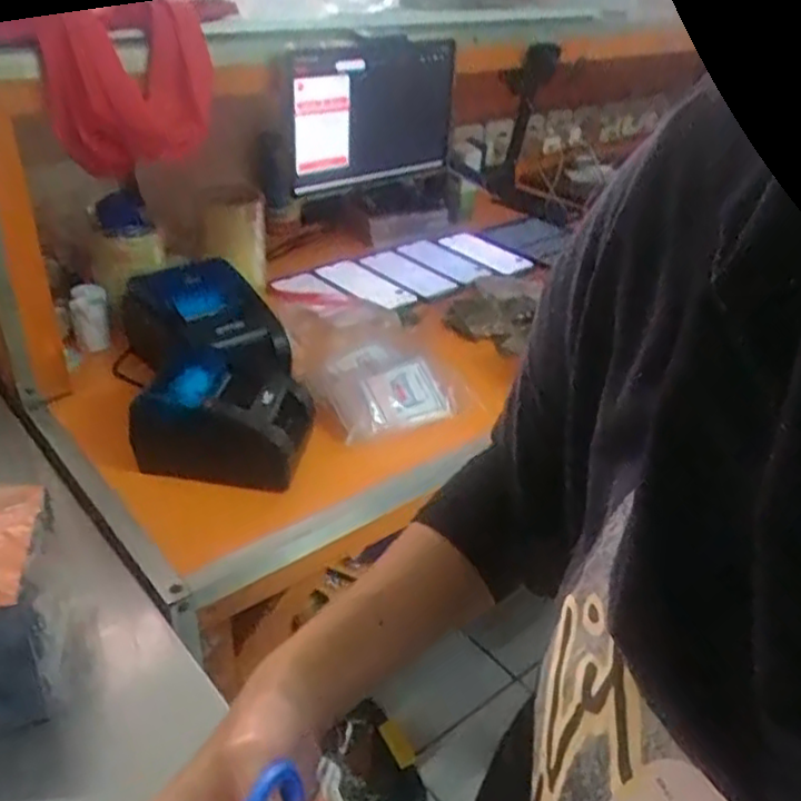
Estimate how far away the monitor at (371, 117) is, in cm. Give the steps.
Opposite edges: (289, 114), (452, 114)
Real span ≈ 19.9 cm
Span in pixels = 452 − 289 = 163 px
Focal length ≈ 770 px
Distance from the camera = focal length × real span ÷ span in pixels = 770 × 19.9 ÷ 163 = 94.0 cm
